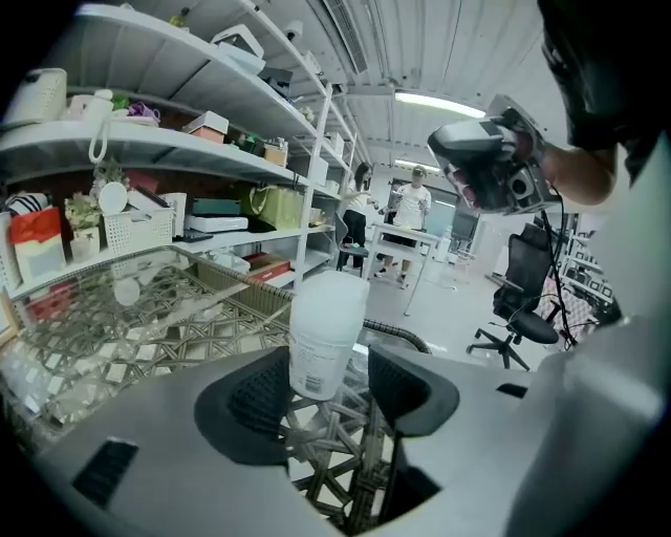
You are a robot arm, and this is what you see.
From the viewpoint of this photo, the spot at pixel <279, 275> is 132.3 centimetres away.
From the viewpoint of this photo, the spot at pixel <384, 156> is 397.0 centimetres away.
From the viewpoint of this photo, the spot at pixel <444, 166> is 13.2 centimetres away.
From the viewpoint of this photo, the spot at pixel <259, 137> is 114.6 centimetres away.
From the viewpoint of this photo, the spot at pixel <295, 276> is 144.7 centimetres away.
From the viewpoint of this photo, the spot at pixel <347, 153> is 200.6 centimetres away.
